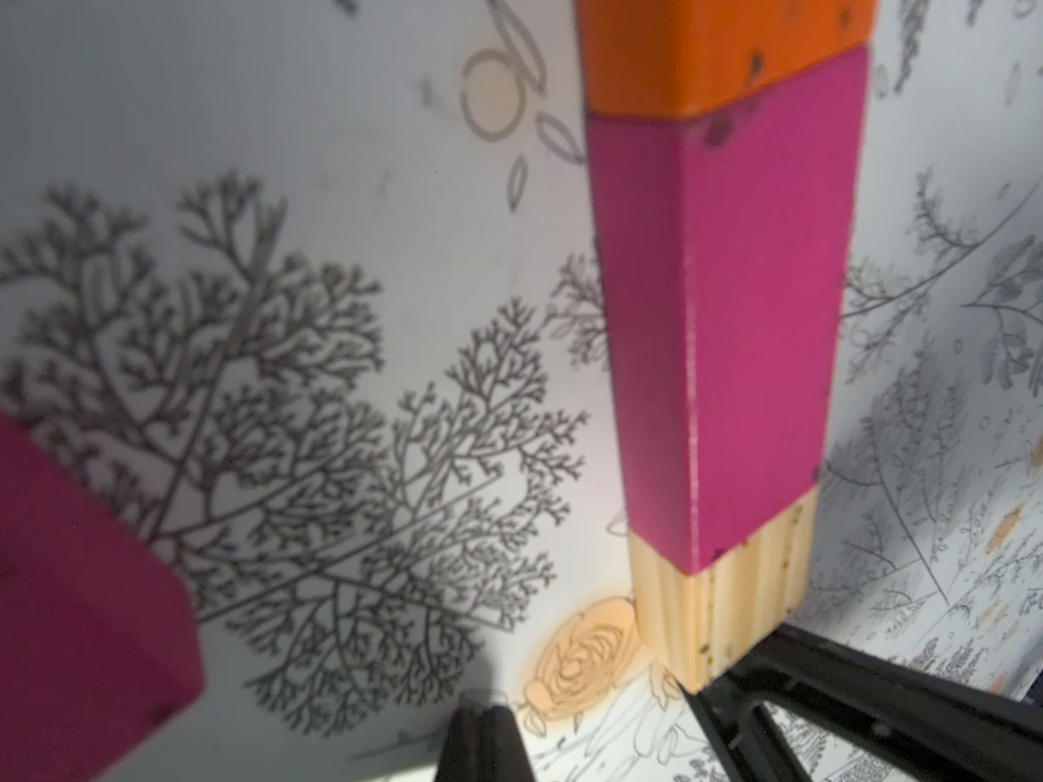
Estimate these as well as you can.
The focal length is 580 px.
1. Tell me if the magenta block at [723, 195] would slide into a 2 in opening without touching the sides. Return a boolean.
True
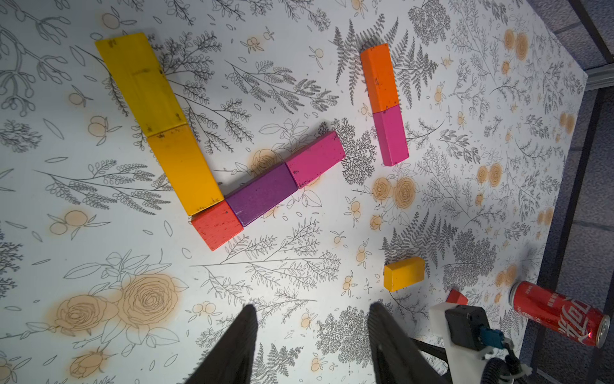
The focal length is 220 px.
2. Tell me if the purple block at [271, 187] would slide into a 0.5 in opening without touching the sides. Return a boolean.
False
